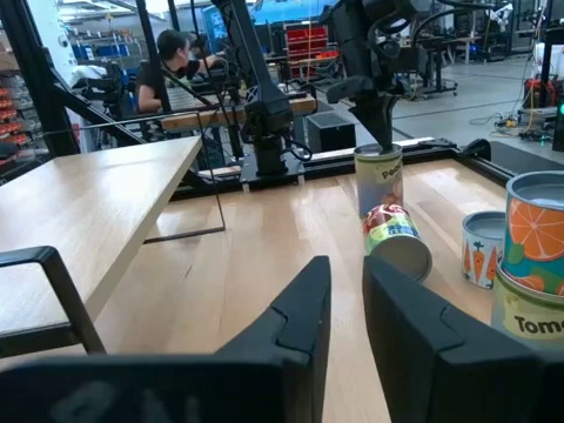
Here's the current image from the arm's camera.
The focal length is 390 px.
In the left-right direction, the green-label can at (558,323) is displaced from the claw by thirteen centimetres to the right.
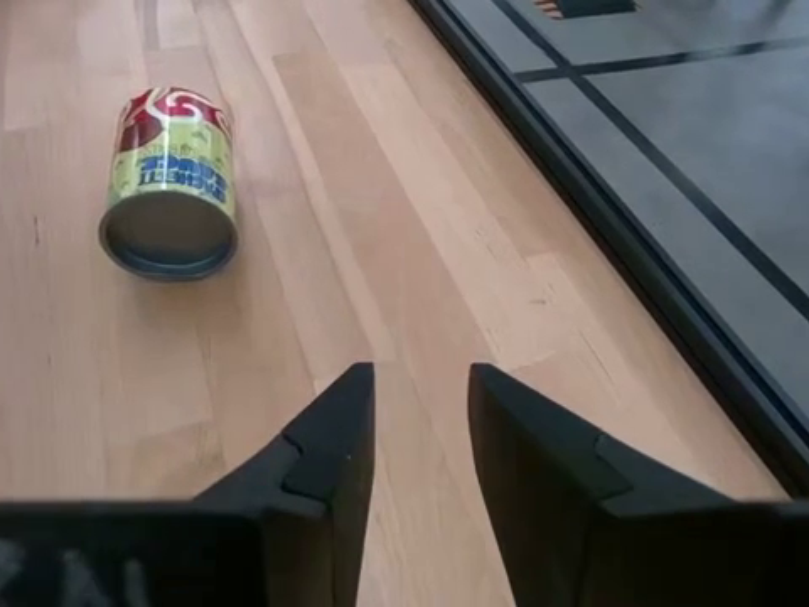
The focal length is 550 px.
In the left-right direction, the can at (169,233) is displaced from the claw by eleven centimetres to the left.
